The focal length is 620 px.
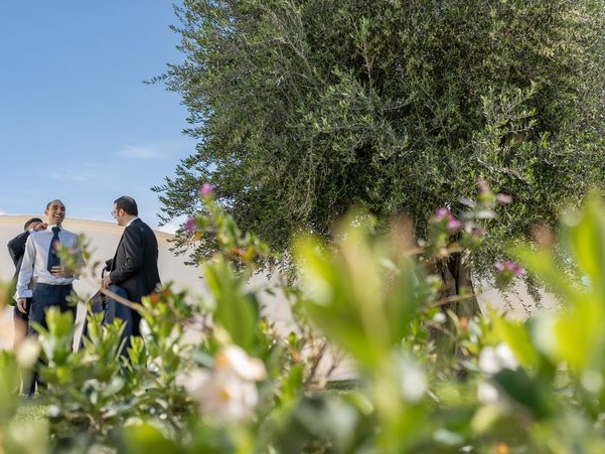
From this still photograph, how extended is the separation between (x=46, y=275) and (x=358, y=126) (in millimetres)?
4959

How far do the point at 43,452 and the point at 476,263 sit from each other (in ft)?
38.1

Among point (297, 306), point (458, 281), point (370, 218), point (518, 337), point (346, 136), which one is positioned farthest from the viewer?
point (458, 281)

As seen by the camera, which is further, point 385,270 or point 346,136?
point 346,136

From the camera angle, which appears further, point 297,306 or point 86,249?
point 86,249

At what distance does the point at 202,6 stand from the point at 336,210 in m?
4.81

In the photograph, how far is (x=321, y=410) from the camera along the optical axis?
3.69 feet

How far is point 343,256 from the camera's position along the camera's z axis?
3.13ft

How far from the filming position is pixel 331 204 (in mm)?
10801

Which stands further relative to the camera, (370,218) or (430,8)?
(430,8)

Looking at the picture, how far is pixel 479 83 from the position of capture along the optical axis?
32.7ft

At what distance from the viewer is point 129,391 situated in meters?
2.24

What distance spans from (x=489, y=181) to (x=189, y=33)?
632cm

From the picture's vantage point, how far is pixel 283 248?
1115 centimetres

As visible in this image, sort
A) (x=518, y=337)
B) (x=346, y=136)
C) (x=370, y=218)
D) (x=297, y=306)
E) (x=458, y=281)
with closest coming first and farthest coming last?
(x=518, y=337) → (x=297, y=306) → (x=370, y=218) → (x=346, y=136) → (x=458, y=281)

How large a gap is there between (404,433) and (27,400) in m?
5.37

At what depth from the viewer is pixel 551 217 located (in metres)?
10.6

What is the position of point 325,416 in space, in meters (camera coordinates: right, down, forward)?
(0.04, 0.34, 1.09)

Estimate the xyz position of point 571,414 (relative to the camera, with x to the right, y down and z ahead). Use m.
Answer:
(0.46, 0.32, 1.05)

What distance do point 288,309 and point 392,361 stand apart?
1693 millimetres

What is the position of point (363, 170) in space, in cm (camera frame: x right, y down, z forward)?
(108, -99, 1082)

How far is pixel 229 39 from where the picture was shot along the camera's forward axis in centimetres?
1137

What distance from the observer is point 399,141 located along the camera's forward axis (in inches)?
374
